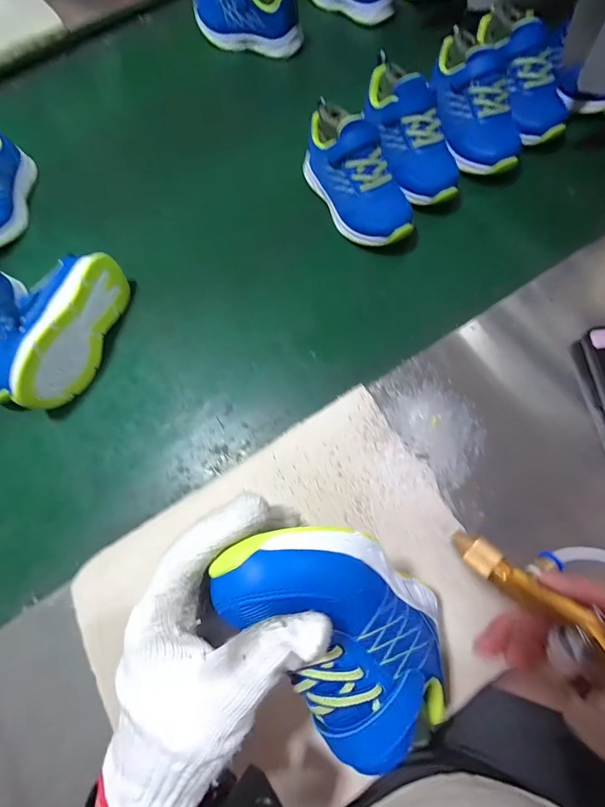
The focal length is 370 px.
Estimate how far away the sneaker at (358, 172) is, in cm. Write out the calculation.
Opposite edges: (320, 98), (387, 246)
Real size across the line of sight ≈ 19.4 cm
Size in the image = √((387 − 320)² + (246 − 98)²) = 162 px
Depth = focal length × real size / size in the image = 370 × 19.4 / 162 = 44.3 cm
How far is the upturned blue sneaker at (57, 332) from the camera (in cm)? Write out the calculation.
Opposite edges: (65, 258), (65, 405)
Real size across the line of sight ≈ 15.9 cm
Size in the image = 405 − 258 = 147 px
Depth = focal length × real size / size in the image = 370 × 15.9 / 147 = 40.0 cm
